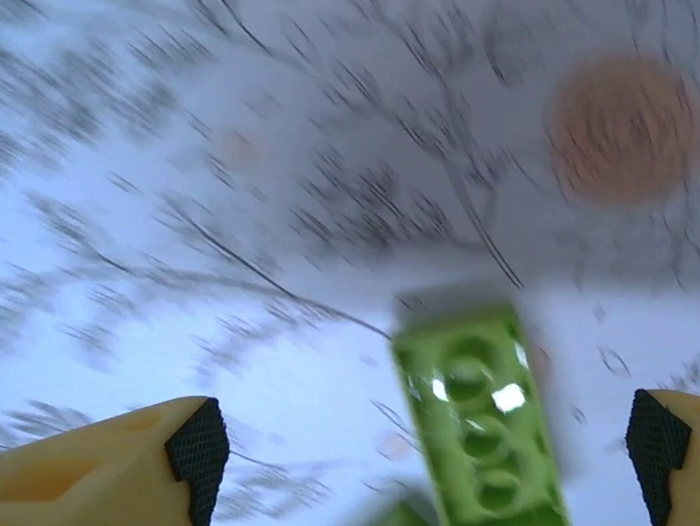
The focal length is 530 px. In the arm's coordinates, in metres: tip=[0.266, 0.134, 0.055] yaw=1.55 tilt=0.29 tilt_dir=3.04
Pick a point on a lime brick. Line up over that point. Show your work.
Lime brick: at (483, 427)
Where the gripper would land: (421, 341)
Offset right in the picture: about 0.014 m
Offset up in the picture: about -0.024 m
Picture right, in the arm's axes = (cos(yaw), sin(yaw)) = (cos(1.55), sin(1.55)) = (0.021, 1.000)
Picture up, in the arm's axes = (-sin(yaw), cos(yaw)) = (-1.000, 0.021)
Move = offset right * picture right + offset up * picture up = 0.014 * (0.021, 1.000) + (-0.024) * (-1.000, 0.021) = (0.024, 0.013) m
Target = tip + move = (0.266, 0.134) + (0.024, 0.013) = (0.290, 0.147) m
Distance to move = sqrt(0.024^2 + 0.013^2) = 0.027 m
Lined up to begin with (within 0.02 m)? 0.027 >= 0.02, so no
